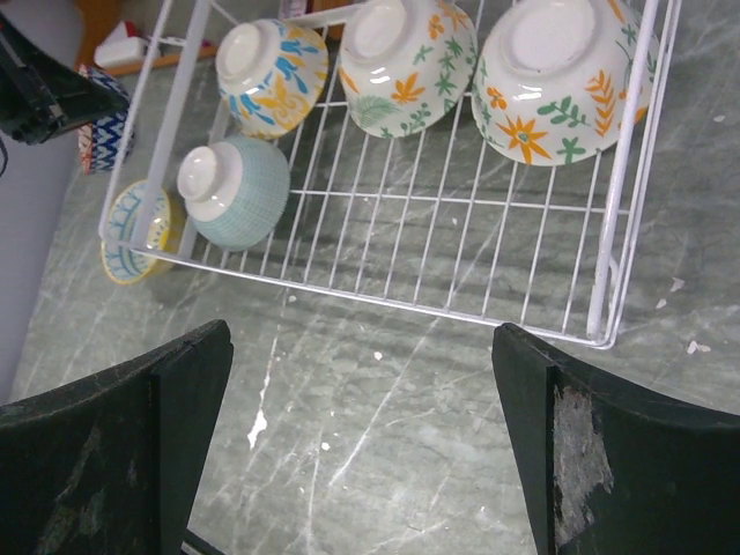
are your jaws left of the dish rack near 458,231?
Yes

From the bowl near 407,51, is the gripper toward the left or right edge of the image?
left

Please state whether the bowl near 407,51 is down or up from the dish rack near 458,231 in the image frame.
up

would the gripper's fingertips end up short of the bowl near 407,51 after going 49 centimeters forward?
No

